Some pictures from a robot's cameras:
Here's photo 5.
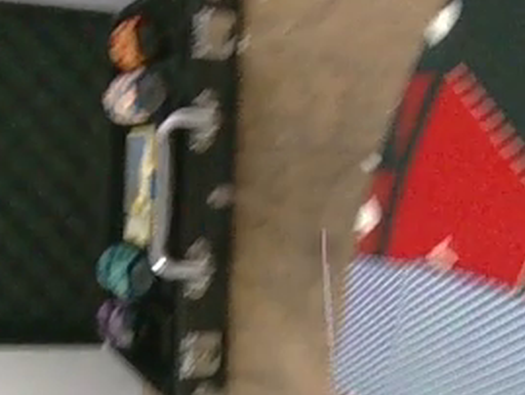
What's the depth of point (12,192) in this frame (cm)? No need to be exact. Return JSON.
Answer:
{"result_cm": 68}
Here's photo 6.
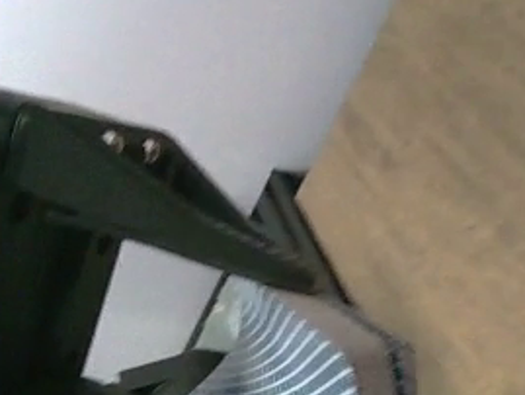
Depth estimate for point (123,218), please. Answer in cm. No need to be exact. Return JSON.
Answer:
{"result_cm": 18}
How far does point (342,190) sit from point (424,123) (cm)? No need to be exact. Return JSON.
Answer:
{"result_cm": 10}
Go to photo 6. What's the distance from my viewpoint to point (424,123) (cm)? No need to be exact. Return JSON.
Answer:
{"result_cm": 49}
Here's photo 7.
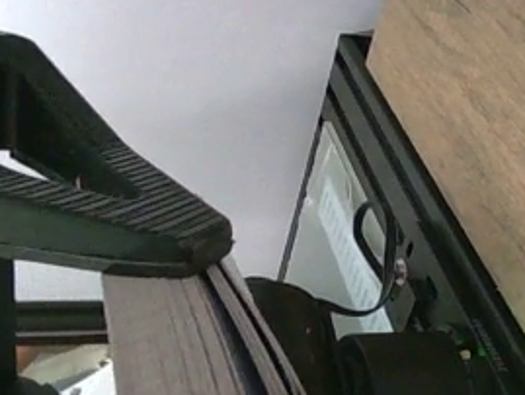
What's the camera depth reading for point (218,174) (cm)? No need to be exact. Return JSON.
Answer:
{"result_cm": 66}
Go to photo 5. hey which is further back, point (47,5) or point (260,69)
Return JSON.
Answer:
{"result": "point (47,5)"}
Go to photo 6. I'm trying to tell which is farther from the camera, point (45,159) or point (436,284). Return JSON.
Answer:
{"result": "point (436,284)"}
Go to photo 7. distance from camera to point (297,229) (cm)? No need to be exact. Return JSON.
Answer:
{"result_cm": 68}
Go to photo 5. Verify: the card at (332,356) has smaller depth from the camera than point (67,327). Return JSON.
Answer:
{"result": true}
